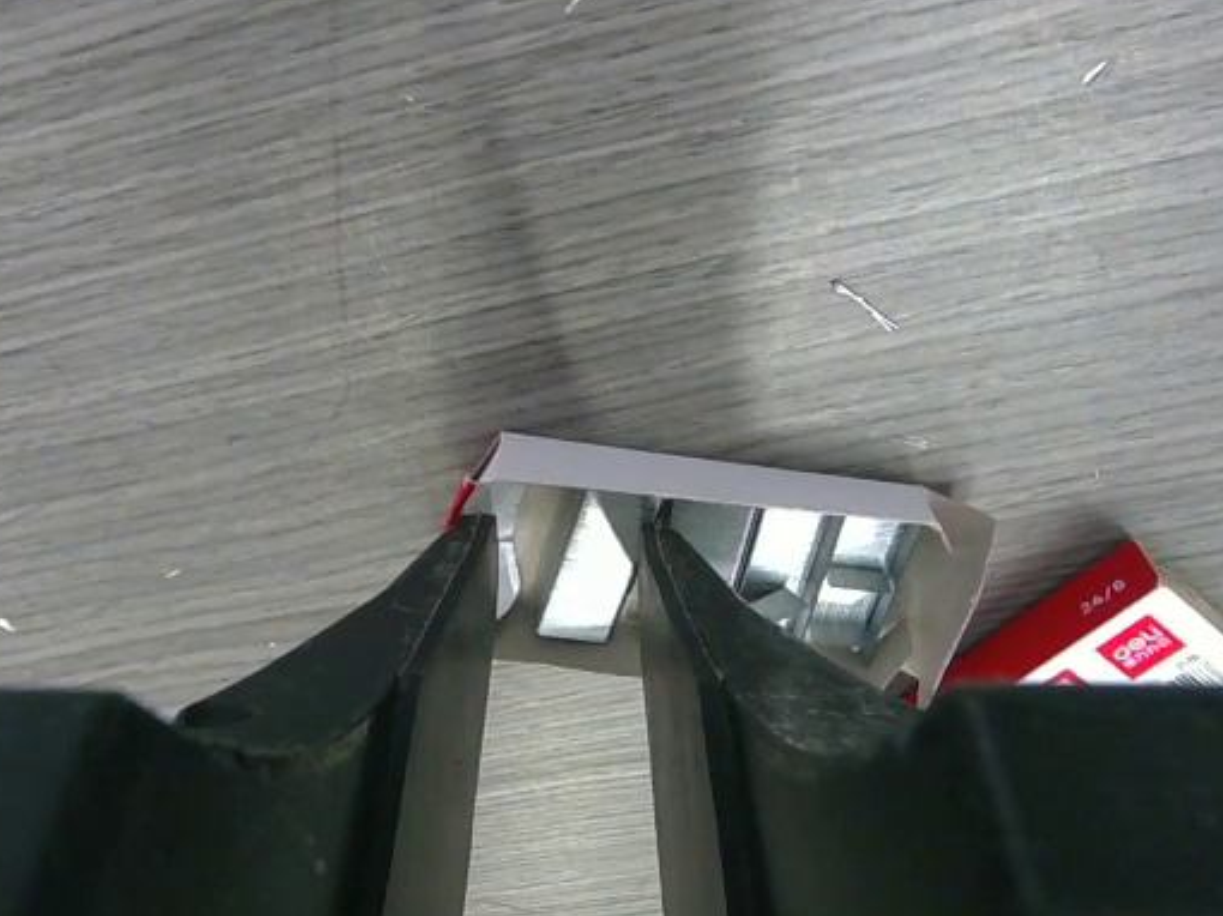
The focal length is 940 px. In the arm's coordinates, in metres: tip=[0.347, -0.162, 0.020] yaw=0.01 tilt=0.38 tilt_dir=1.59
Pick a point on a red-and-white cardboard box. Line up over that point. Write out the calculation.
Red-and-white cardboard box: pixel (1118, 624)
Where the gripper would land: (565, 521)
Gap right in the picture ≈ 0.086 m
Gap up in the picture ≈ -0.008 m
Picture right, in the arm's axes = (cos(yaw), sin(yaw)) = (cos(0.01), sin(0.01)) = (1.000, 0.010)
Picture up, in the arm's axes = (-sin(yaw), cos(yaw)) = (-0.010, 1.000)
Move = gap right · picture right + gap up · picture up = 0.086 · (1.000, 0.010) + (-0.008) · (-0.010, 1.000) = (0.086, -0.007) m
Goal = tip + move = (0.347, -0.162) + (0.086, -0.007) = (0.433, -0.169) m
Length of the move = √(0.086² + (-0.007)²) = 0.086 m
Lined up to begin with (within 0.02 m)? 0.086 ≥ 0.02, so no
